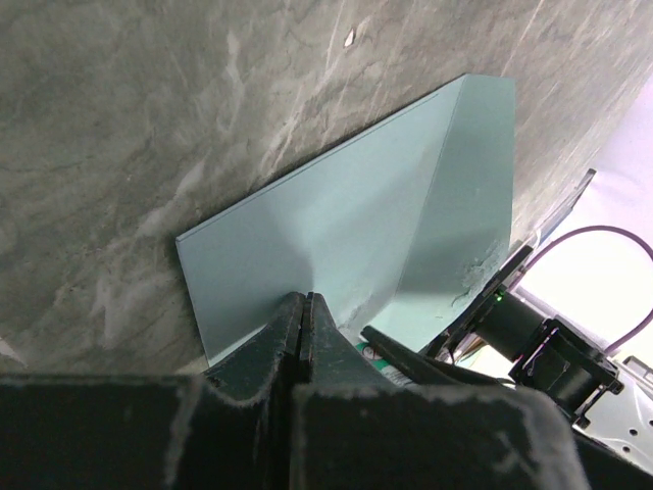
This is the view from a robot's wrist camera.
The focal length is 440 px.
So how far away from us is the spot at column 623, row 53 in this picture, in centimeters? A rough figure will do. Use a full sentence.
In this image, the depth of the spot at column 623, row 53 is roughly 31 cm.
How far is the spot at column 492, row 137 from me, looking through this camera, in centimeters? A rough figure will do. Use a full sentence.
In this image, the depth of the spot at column 492, row 137 is roughly 17 cm.
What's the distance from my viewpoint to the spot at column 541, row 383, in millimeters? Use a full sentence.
The spot at column 541, row 383 sits 445 mm from the camera.
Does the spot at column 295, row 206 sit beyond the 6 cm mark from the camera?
yes
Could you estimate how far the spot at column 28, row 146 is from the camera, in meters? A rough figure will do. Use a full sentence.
Relative to the camera, the spot at column 28, row 146 sits at a depth of 0.06 m.
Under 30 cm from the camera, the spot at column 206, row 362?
yes
